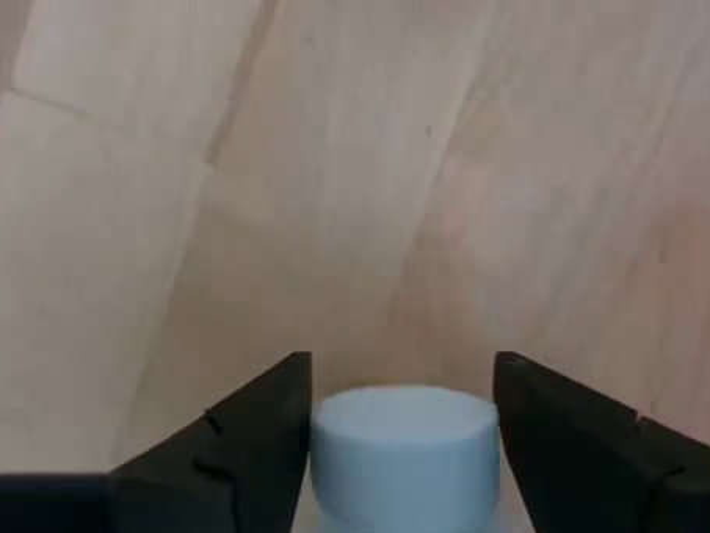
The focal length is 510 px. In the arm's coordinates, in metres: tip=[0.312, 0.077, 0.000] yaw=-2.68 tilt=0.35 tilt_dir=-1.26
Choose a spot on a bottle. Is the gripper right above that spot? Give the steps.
Bottle: at (405, 456)
Where the gripper would land: (400, 370)
Offset right in the picture ≈ -0.004 m
Offset up in the picture ≈ -0.009 m
Picture right, in the arm's axes = (cos(yaw), sin(yaw)) = (cos(-2.68), sin(-2.68)) = (-0.895, -0.445)
Picture up, in the arm's axes = (-sin(yaw), cos(yaw)) = (0.445, -0.895)
Move = offset right × picture right + offset up × picture up = -0.004 × (-0.895, -0.445) + (-0.009) × (0.445, -0.895) = (0.000, 0.010) m
Goal = tip + move = (0.312, 0.077) + (0.000, 0.010) = (0.312, 0.087) m
Distance to move = √(0.000² + 0.010²) = 0.010 m
Lined up (within 0.02 m)? 0.010 < 0.02, so yes
